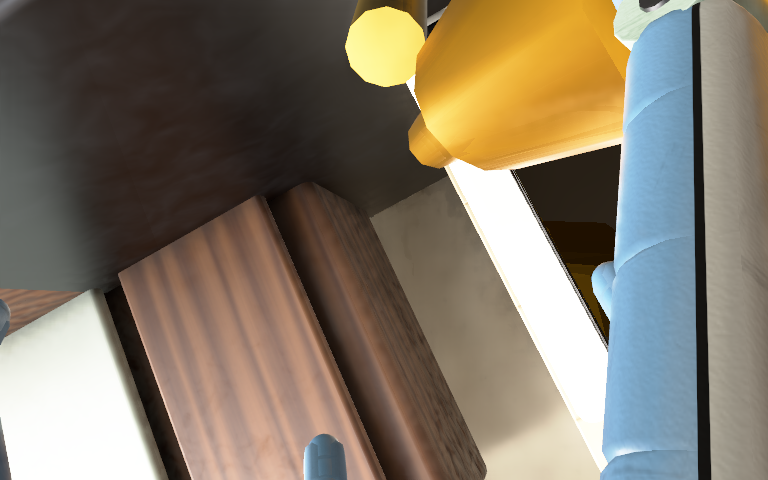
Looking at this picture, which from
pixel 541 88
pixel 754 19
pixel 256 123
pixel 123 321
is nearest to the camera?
pixel 754 19

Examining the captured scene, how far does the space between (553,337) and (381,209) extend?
0.792 metres

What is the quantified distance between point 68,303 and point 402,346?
562 mm

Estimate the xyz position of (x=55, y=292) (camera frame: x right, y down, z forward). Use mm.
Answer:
(-516, 82, 954)

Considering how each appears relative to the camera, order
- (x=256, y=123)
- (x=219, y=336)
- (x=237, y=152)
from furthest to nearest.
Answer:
1. (x=219, y=336)
2. (x=237, y=152)
3. (x=256, y=123)

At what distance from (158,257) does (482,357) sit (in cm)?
71.8

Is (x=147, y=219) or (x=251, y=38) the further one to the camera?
(x=147, y=219)

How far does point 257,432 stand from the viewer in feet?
2.950

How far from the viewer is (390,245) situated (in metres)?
1.419

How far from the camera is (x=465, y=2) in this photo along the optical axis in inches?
7.65

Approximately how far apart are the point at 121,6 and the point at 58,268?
1.736 feet

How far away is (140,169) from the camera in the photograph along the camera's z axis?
71.9 cm

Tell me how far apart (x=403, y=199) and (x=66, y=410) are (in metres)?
0.750

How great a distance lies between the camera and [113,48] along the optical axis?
515 millimetres

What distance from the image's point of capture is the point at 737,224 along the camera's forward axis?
4.9 centimetres

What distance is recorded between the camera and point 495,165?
9.78 inches

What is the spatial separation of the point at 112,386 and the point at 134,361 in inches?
2.42

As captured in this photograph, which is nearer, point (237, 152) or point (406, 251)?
point (237, 152)

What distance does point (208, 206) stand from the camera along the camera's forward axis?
90.5 centimetres

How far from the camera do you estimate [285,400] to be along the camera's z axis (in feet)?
2.931

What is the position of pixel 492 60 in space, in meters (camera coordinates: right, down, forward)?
(0.033, -0.055, 0.185)

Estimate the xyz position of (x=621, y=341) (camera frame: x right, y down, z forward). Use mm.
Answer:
(20, 8, 51)

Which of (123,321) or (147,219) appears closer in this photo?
(147,219)
